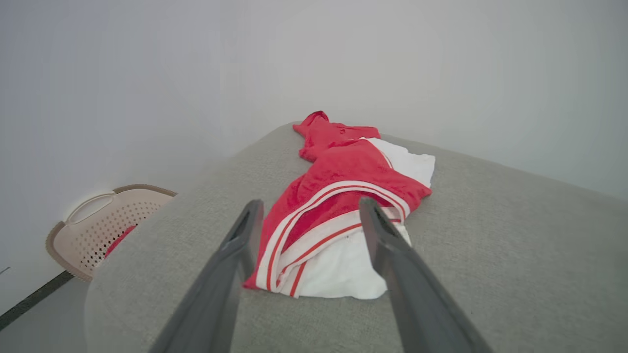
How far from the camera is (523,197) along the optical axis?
0.34 m

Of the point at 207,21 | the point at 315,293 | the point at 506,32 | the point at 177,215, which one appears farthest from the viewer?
the point at 207,21

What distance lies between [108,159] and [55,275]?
36.9 centimetres

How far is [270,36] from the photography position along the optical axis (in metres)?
0.66

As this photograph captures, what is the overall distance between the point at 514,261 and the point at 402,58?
487mm

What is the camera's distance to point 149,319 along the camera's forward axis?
0.20m

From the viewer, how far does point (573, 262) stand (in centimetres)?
24.3

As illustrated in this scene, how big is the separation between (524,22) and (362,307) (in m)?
0.61

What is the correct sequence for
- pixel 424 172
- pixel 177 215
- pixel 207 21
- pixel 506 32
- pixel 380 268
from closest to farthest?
pixel 380 268, pixel 177 215, pixel 424 172, pixel 506 32, pixel 207 21

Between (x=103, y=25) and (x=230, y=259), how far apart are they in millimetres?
723

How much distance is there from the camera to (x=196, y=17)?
0.67m

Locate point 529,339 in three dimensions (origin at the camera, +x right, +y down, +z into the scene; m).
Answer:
(0.180, 0.139, 0.189)

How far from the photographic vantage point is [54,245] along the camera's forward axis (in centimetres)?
60.5

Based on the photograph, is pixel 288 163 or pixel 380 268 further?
pixel 288 163

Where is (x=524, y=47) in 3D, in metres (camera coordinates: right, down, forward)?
(0.437, -0.252, 0.477)

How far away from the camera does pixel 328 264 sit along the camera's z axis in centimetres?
22.8

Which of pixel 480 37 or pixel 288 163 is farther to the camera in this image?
pixel 480 37

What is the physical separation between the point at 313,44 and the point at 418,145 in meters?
0.38

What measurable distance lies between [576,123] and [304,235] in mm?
673

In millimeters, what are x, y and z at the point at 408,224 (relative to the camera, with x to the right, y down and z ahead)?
(109, 62, 275)

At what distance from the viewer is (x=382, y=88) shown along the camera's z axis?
2.033 feet

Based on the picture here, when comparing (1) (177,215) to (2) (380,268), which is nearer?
(2) (380,268)

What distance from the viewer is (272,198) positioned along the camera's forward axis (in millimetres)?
300
